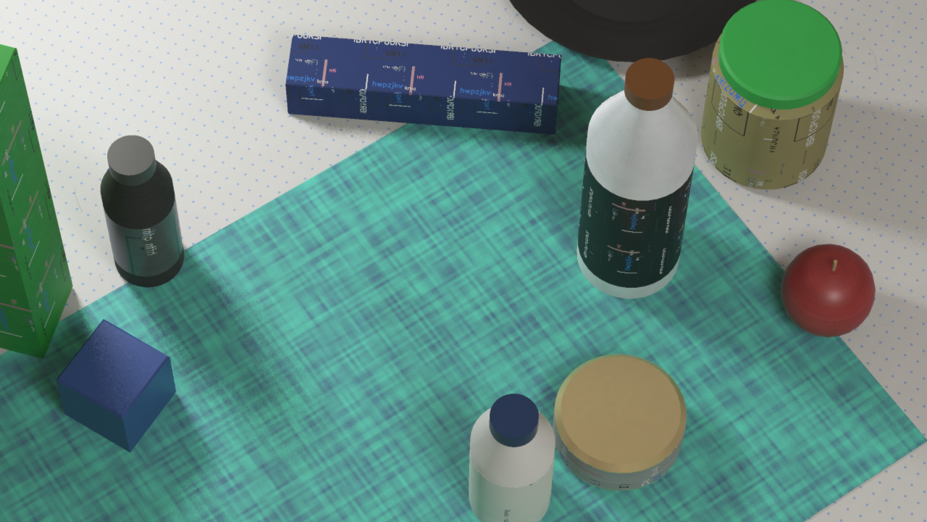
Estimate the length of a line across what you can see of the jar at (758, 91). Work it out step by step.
Actual span ≈ 8.5 cm
Opposite edges: (708, 84), (835, 104)
Span in the image = √((835 - 708)² + (104 - 84)²) = 129 px
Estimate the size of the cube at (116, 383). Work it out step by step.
Actual span ≈ 6.9 cm
Opposite edges: (85, 426), (146, 344)
Span in the image = √((146 - 85)² + (426 - 344)²) = 102 px
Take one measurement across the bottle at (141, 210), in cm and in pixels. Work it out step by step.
Actual span ≈ 4.7 cm
Opposite edges: (105, 218), (176, 203)
Span in the image = √((176 - 105)² + (218 - 203)²) = 73 px
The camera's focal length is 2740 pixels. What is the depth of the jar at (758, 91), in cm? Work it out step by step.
Depth = focal length × actual span / span in the image = 2740 × 8.5 / 129 = 180.5 cm
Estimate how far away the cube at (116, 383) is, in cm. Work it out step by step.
Depth = focal length × actual span / span in the image = 2740 × 6.9 / 102 = 185.4 cm
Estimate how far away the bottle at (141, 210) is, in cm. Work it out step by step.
Depth = focal length × actual span / span in the image = 2740 × 4.7 / 73 = 176.4 cm
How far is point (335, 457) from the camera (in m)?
1.780
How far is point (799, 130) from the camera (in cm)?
181.5
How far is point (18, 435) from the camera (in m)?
1.785
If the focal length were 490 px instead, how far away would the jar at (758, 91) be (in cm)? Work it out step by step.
Depth = focal length × actual span / span in the image = 490 × 8.5 / 129 = 32.3 cm
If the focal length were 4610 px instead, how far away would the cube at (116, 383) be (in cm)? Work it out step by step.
Depth = focal length × actual span / span in the image = 4610 × 6.9 / 102 = 311.9 cm
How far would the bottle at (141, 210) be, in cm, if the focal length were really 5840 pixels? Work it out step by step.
Depth = focal length × actual span / span in the image = 5840 × 4.7 / 73 = 376.0 cm
